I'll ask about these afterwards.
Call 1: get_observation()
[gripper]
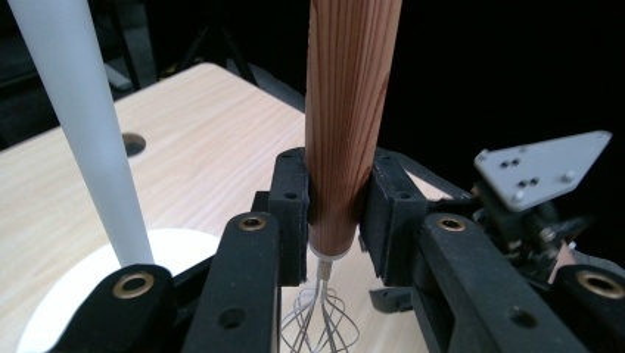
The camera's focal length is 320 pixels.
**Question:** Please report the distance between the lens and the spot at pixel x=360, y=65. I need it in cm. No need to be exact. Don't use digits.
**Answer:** seven centimetres

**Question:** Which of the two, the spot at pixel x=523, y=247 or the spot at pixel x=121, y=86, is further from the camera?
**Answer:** the spot at pixel x=121, y=86

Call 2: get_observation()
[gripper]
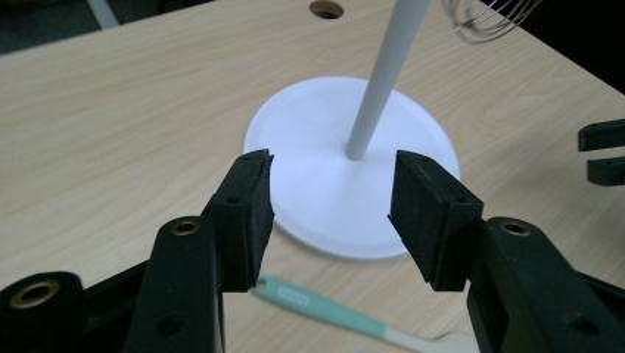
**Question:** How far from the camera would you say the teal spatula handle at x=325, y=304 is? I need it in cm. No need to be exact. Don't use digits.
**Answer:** twenty-three centimetres

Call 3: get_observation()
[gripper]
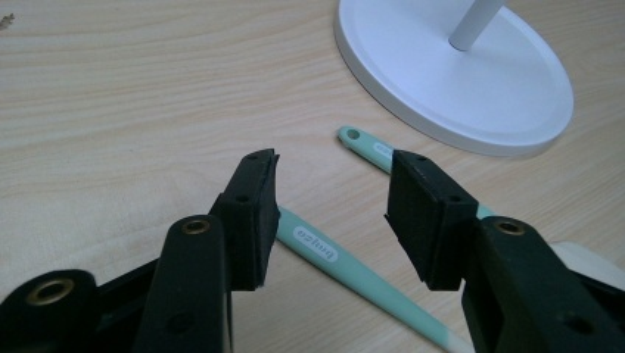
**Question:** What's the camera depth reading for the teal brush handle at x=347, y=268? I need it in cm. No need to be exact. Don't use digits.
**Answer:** fifteen centimetres

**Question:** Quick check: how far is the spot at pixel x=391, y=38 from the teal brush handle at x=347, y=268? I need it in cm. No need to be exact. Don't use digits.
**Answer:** eighteen centimetres

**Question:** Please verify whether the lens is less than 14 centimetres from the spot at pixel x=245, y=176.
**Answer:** yes

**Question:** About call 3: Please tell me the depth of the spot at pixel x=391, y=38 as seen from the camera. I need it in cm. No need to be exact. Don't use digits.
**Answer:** twenty-four centimetres

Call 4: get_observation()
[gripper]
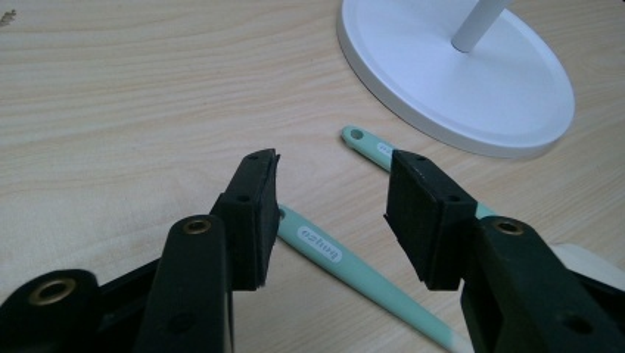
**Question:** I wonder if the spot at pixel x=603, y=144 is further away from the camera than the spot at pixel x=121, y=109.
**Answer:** yes

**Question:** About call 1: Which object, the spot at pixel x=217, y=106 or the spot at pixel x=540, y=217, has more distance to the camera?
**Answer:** the spot at pixel x=217, y=106

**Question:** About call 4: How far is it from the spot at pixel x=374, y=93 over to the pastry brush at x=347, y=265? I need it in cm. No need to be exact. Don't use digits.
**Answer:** thirteen centimetres

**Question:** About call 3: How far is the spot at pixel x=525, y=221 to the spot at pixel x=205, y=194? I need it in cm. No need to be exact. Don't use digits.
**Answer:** nineteen centimetres

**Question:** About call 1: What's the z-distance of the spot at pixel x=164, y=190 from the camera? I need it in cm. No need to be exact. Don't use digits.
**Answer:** forty centimetres

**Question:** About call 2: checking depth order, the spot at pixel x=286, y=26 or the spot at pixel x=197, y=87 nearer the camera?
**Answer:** the spot at pixel x=197, y=87

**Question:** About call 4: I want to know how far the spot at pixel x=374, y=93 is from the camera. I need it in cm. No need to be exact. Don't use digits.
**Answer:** twenty-two centimetres

